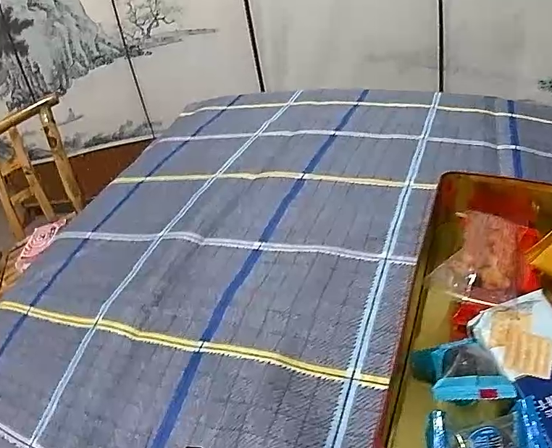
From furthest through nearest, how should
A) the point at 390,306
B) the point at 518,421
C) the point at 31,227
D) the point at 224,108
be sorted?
1. the point at 31,227
2. the point at 224,108
3. the point at 390,306
4. the point at 518,421

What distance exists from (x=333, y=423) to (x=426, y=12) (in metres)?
1.047

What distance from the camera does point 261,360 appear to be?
0.265m

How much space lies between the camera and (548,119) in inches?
19.85

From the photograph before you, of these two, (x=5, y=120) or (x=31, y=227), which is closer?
(x=5, y=120)

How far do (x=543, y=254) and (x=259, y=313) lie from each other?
198 mm

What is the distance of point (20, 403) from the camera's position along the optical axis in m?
0.281

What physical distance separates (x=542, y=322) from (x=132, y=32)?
145.9 cm

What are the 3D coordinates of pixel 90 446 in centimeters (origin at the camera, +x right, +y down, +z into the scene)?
(-12.2, 13.0, 23.8)

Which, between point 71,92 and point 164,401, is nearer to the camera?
point 164,401

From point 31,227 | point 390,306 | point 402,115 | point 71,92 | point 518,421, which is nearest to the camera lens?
point 518,421

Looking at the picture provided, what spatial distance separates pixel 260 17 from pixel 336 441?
1166 millimetres

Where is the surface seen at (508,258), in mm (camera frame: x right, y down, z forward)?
(144, 16, 252)

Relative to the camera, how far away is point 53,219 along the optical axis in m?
1.215

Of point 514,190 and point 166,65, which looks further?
point 166,65

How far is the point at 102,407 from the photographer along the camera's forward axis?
0.262m

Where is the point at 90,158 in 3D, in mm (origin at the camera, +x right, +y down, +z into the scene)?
(-755, -299, 1716)

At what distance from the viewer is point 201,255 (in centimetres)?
37.2

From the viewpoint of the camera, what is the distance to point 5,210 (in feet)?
3.813

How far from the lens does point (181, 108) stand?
144.6 cm

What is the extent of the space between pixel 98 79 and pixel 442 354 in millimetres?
1593

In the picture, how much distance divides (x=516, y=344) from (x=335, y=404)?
0.107m

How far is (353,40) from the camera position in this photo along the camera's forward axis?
3.594ft
